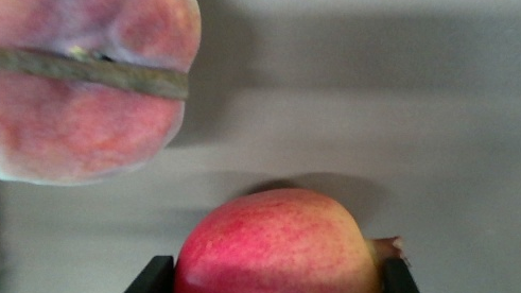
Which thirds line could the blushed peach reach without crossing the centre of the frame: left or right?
left
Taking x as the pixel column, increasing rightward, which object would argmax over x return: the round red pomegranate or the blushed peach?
the round red pomegranate
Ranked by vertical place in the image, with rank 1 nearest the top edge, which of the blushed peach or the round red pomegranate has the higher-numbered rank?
the round red pomegranate
